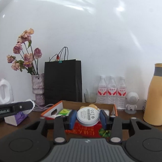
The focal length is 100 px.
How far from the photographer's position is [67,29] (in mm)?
653

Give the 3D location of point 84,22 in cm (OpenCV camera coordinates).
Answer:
(2.0, -43.6, 60.7)

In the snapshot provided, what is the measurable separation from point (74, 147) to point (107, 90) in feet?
1.792

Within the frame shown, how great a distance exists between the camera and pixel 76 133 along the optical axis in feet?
1.094

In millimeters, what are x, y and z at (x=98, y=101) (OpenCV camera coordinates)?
(109, 130, 584)

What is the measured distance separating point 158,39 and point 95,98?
61.7cm

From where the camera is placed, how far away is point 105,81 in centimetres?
58.3

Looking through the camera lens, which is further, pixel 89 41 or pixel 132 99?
pixel 89 41

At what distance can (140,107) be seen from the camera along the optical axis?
1.793 feet

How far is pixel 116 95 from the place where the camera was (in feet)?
1.801

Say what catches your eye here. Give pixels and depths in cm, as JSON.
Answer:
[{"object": "white figurine", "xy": [132, 101], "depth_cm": 50.2}, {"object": "green packet", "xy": [64, 111], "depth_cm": 51.5}, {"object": "black paper bag", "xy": [63, 80], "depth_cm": 58.2}, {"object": "box", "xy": [86, 130], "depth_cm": 31.9}, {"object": "flat white round disc", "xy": [88, 116], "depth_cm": 11.9}, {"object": "yellow thermos", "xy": [157, 97], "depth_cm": 33.2}]

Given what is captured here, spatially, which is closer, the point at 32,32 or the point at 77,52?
the point at 32,32

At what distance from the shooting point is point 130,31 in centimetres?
51.7

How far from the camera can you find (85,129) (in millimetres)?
319

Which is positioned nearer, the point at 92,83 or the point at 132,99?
the point at 132,99

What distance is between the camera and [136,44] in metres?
0.517

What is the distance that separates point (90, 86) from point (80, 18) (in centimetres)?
52.3

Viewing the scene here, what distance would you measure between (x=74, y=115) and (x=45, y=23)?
34.99 inches
